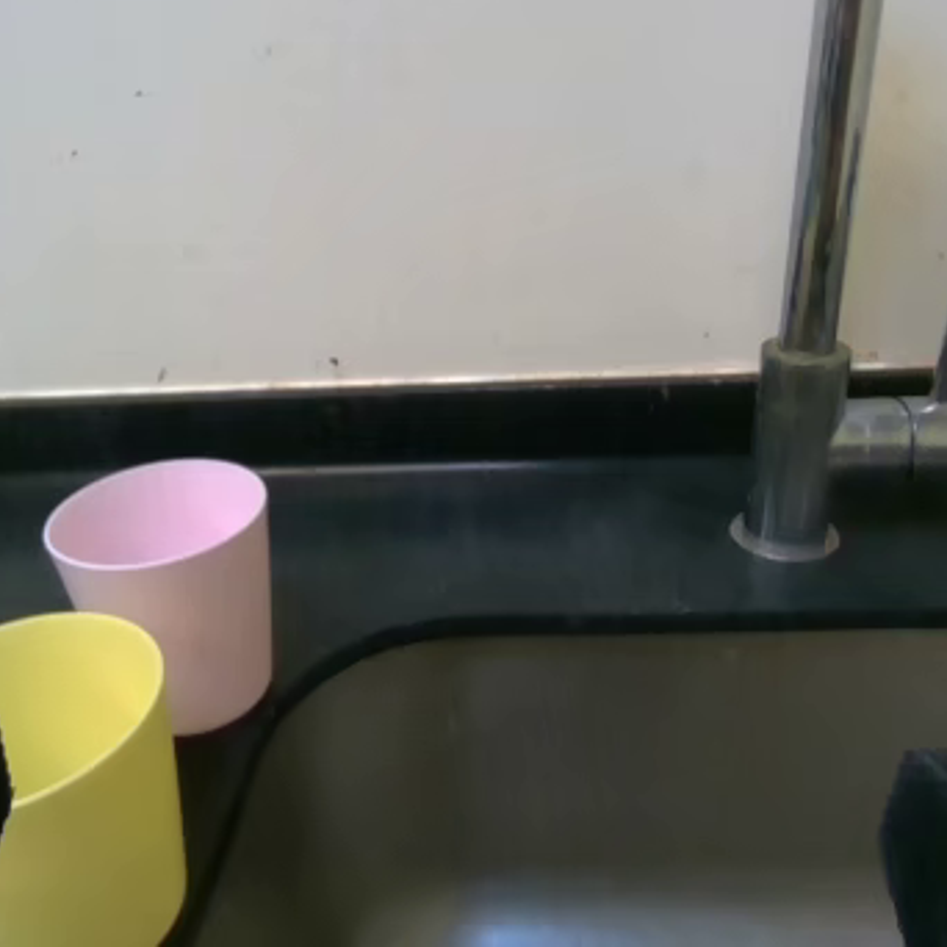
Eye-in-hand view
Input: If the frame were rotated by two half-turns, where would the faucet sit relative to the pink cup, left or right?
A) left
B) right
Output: B)
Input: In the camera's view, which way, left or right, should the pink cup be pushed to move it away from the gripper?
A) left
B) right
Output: A)
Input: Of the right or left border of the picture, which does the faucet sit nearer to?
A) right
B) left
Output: A)
